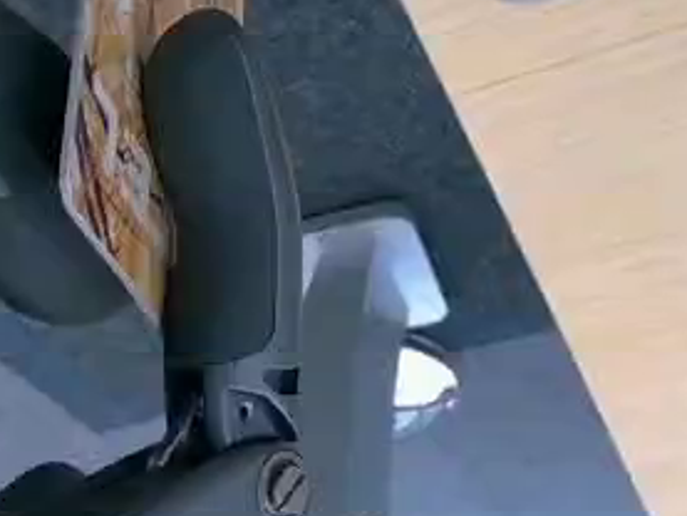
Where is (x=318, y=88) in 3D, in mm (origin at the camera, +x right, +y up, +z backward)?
(-36, 218, -1394)

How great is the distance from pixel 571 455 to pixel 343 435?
3.420ft

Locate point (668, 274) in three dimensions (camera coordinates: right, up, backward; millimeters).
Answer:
(106, -6, -374)

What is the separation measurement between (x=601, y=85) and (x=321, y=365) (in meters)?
1.218

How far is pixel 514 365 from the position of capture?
200.5cm

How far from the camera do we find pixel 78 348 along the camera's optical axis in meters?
1.915

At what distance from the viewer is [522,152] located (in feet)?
1.045

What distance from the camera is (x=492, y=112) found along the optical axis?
304mm

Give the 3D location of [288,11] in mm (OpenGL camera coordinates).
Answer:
(-68, 293, -1284)

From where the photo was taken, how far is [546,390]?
2081 mm

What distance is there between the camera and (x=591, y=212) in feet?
1.123

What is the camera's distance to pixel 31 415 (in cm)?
211.6

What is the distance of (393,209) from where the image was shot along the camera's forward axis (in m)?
1.573

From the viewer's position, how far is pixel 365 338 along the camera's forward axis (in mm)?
1553
